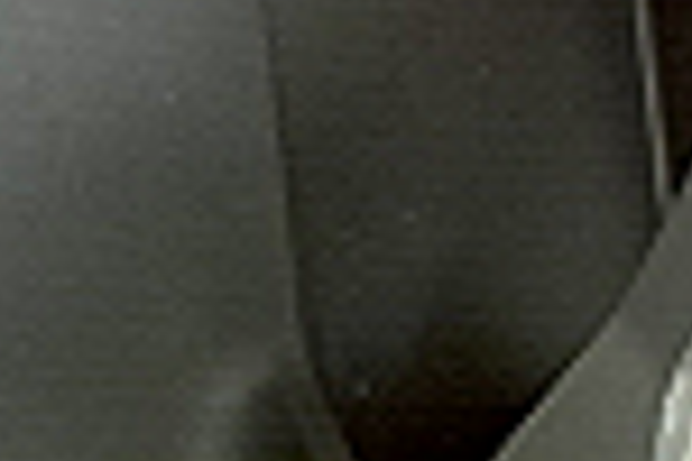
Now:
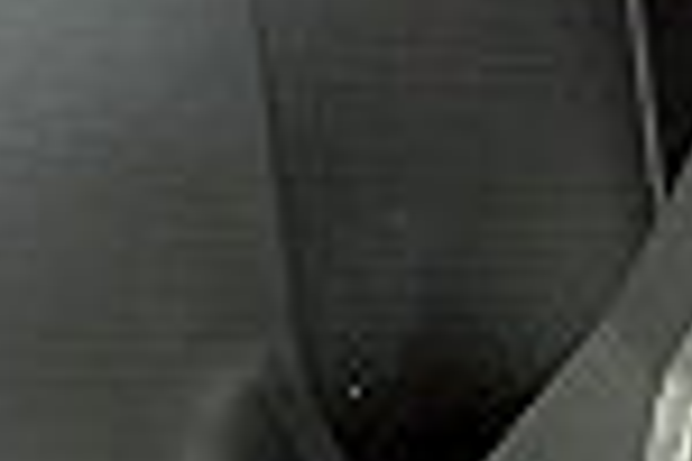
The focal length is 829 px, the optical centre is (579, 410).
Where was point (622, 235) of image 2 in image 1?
[627, 234]
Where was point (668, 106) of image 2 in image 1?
[674, 106]
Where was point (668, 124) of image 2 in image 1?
[674, 124]
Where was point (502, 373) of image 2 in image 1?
[511, 371]
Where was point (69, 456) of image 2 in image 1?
[79, 453]
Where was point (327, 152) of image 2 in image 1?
[335, 151]
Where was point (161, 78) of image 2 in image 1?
[171, 77]
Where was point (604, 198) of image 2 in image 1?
[609, 198]
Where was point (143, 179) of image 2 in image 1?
[153, 178]
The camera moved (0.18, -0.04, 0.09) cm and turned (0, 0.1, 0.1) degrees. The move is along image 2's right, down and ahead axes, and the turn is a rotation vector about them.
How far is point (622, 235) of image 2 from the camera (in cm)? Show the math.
In image 1: (627, 234)
Lens distortion: small
Corrected for the turn = (627, 234) rotated by (0, -0.1, -0.1) degrees = (625, 234)
Disparity in x = 625 - 622 = 3 px, too small to triangulate
Depth: about 35.6 cm
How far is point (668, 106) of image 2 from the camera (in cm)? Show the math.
In image 1: (674, 106)
Lens distortion: small
Corrected for the turn = (674, 106) rotated by (0, -0.1, -0.1) degrees = (672, 106)
Disparity in x = 672 - 668 = 4 px, too small to triangulate
Depth: about 35.8 cm
